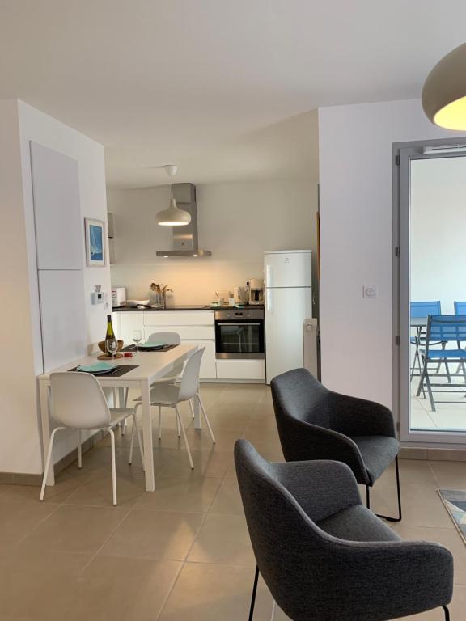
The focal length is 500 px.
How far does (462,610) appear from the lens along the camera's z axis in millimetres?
2053

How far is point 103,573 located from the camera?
2398 mm

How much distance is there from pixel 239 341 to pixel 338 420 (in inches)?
133

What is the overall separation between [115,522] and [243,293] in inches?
165

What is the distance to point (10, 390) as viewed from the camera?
3.45 m

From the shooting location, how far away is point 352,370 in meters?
3.74

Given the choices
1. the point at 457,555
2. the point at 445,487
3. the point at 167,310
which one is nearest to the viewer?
the point at 457,555

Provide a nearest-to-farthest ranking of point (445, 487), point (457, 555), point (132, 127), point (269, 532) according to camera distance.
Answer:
point (269, 532), point (457, 555), point (445, 487), point (132, 127)

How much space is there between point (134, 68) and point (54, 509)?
265 centimetres

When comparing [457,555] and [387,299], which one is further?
[387,299]

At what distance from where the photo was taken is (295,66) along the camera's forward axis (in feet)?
9.43

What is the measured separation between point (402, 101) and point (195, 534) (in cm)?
312

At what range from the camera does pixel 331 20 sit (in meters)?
2.35

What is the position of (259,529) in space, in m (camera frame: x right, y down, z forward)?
(0.08, 0.69, 1.58)

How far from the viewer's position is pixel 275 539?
4.98ft

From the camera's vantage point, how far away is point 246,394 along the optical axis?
5.83 metres

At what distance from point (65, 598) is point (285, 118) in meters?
3.38

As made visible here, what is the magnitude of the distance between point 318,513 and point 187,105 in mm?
2758

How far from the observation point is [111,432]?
10.5 feet

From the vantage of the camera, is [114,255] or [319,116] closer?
[319,116]

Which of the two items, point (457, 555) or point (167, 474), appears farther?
point (167, 474)

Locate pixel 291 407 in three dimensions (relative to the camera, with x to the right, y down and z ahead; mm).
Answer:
(310, 515, 2658)

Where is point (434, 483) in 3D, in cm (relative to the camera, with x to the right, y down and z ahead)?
(131, 113, 327)
